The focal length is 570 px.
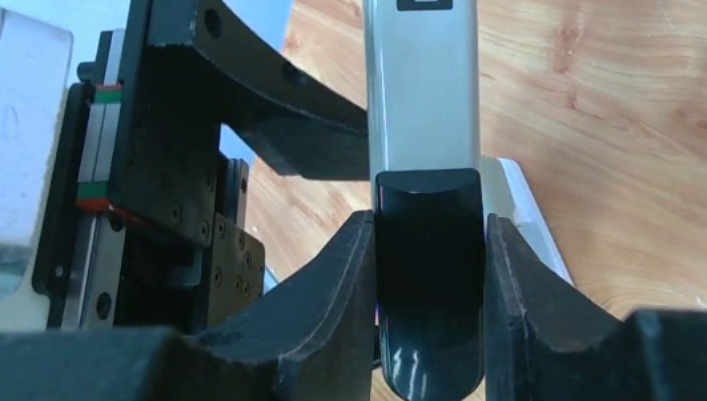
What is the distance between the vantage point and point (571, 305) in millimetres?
85

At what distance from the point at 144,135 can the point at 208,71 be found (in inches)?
0.91

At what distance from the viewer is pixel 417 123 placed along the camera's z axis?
13.4cm

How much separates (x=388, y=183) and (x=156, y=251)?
73 millimetres

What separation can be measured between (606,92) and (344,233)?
0.201 m

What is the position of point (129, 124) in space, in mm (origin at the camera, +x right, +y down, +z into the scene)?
(-51, -18, 139)

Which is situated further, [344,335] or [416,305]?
[416,305]

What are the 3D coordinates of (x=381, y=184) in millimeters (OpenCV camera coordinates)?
(7, -4, 136)

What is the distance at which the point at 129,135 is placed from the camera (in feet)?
0.456

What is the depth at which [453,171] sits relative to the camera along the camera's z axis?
13.5cm

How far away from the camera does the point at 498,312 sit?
8.4 cm

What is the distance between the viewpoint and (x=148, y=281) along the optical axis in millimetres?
167

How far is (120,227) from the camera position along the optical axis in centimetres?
14.6

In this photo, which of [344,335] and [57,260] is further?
[57,260]

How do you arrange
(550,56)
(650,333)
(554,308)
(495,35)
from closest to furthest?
(650,333), (554,308), (550,56), (495,35)

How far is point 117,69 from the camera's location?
149 millimetres

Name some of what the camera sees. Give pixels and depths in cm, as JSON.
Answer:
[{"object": "grey stapler", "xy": [422, 48], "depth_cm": 13.0}]

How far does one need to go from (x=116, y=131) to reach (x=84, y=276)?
0.110 feet
